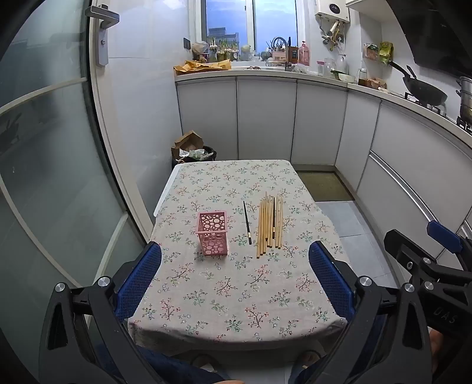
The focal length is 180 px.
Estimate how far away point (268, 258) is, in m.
0.472
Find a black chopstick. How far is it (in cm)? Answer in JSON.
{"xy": [243, 200], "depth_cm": 67.7}
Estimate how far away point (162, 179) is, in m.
0.944
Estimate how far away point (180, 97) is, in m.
1.075
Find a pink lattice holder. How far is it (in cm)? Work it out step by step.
Location: (217, 243)
Edge pixels: (196, 233), (226, 233)
Apparent size = 226 − 196 = 30 px
Physical size ≈ 7.3 cm
Depth = focal length × physical size ÷ apparent size = 180 × 7.3 ÷ 30 = 43.8 cm
